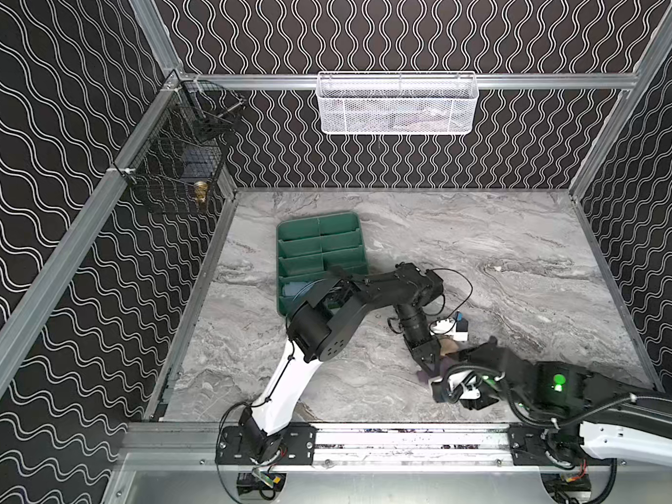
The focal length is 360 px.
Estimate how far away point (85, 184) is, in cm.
66.5
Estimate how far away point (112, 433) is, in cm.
73.6
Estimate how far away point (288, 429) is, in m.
0.682
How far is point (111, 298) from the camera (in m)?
0.732
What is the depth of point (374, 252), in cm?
107.3
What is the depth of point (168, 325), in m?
0.932
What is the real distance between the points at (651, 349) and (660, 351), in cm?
5.0
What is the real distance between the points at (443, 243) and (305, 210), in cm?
45.2
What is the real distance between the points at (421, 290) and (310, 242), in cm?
41.2
